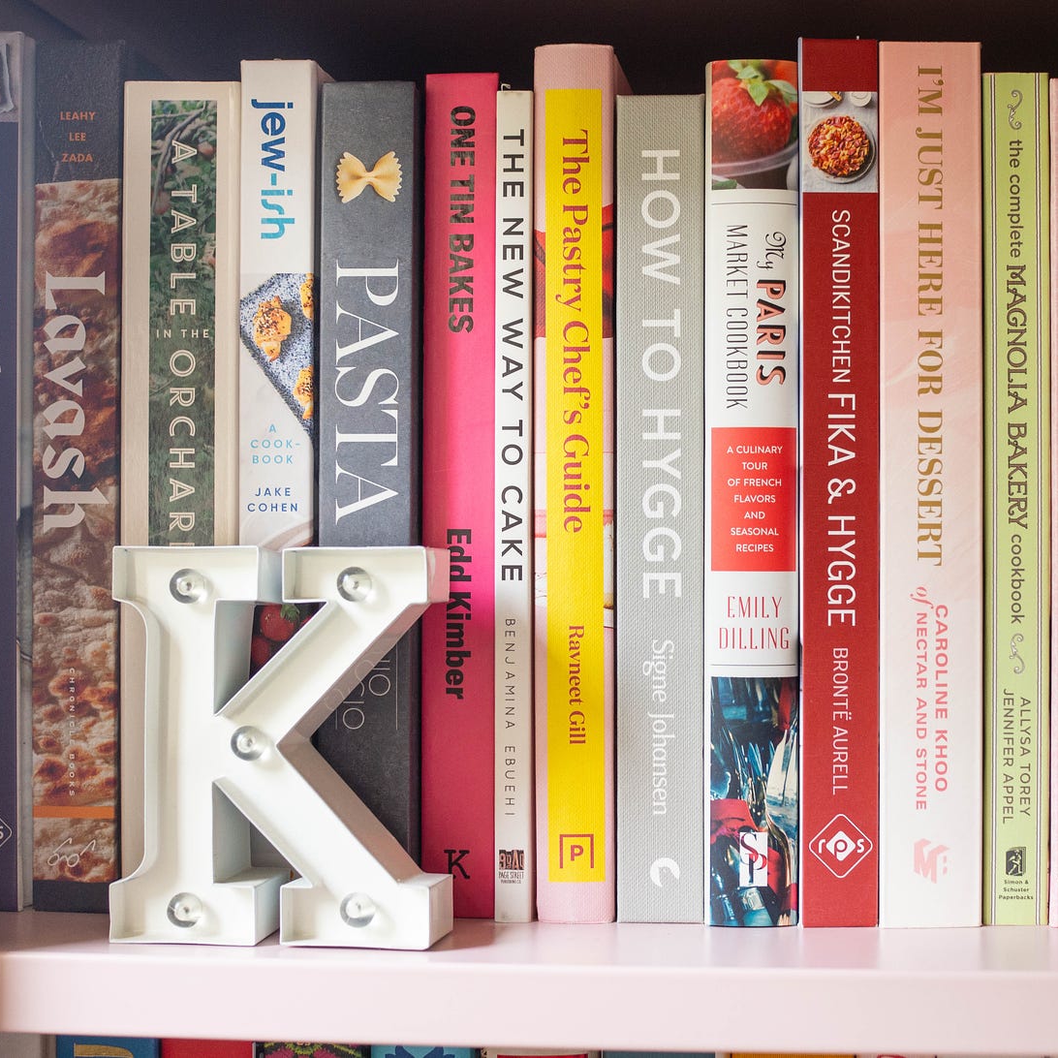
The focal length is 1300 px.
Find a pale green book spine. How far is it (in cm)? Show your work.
Position in the image: (1017, 489)
Opposite edges: (1017, 74), (1017, 920)
Size in the image = 920 − 74 = 846 px
Actual size ≈ 23.4 cm
Depth = focal length × actual size ÷ size in the image = 1300 × 23.4 ÷ 846 = 36.0 cm
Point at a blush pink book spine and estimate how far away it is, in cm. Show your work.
Position in the image: (929, 485)
Opposite edges: (929, 48), (929, 922)
Size in the image = 922 − 48 = 874 px
Actual size ≈ 24.1 cm
Depth = focal length × actual size ÷ size in the image = 1300 × 24.1 ÷ 874 = 35.8 cm
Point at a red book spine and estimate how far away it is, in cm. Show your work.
Position in the image: (843, 477)
Opposite edges: (835, 40), (843, 921)
Size in the image = √((843 − 835)² + (921 − 40)²) = 881 px
Actual size ≈ 24.3 cm
Depth = focal length × actual size ÷ size in the image = 1300 × 24.3 ÷ 881 = 35.9 cm
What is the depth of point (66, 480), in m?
0.365
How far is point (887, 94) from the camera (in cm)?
36.0
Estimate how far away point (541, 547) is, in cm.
36.3
